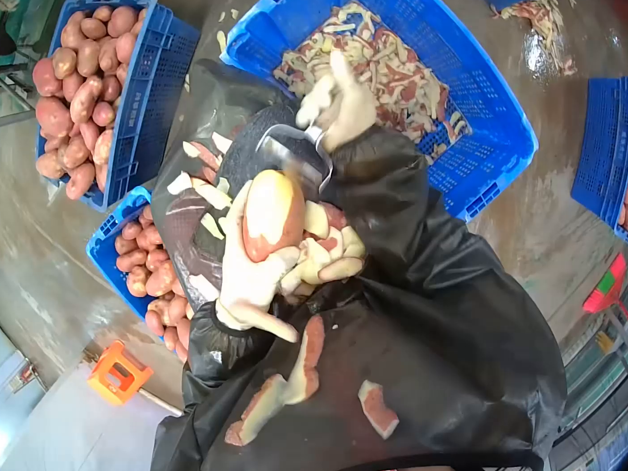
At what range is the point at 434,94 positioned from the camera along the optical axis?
25.08 inches

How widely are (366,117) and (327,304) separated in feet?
0.717

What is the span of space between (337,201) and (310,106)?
0.390 feet

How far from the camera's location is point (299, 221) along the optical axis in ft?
1.013

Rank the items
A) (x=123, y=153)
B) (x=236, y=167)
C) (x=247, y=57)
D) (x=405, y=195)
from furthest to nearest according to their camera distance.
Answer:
(x=123, y=153), (x=247, y=57), (x=236, y=167), (x=405, y=195)

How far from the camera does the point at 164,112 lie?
2.116 feet

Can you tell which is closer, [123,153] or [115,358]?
[123,153]

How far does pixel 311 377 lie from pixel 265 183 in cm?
19.7

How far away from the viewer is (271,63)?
0.596 m

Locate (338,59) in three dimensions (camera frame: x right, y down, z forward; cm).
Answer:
(3.3, -19.0, 25.3)

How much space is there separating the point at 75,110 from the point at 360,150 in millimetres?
615

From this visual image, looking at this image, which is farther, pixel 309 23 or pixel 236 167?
pixel 309 23

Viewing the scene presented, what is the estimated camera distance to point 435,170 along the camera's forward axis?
69.2cm

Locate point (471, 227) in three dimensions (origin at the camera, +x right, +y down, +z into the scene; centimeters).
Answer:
(52.9, -2.2, 80.5)

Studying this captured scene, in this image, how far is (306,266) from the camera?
1.121ft

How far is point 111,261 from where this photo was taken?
2.213 ft

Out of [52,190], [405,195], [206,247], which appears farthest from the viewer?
[52,190]

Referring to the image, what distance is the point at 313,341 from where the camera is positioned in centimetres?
25.0

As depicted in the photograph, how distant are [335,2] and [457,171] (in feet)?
1.760

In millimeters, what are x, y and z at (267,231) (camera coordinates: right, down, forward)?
(-47, -4, 277)

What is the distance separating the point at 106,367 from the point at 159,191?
1.664 m

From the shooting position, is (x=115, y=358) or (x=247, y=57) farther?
(x=115, y=358)

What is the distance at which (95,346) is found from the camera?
1.422 metres
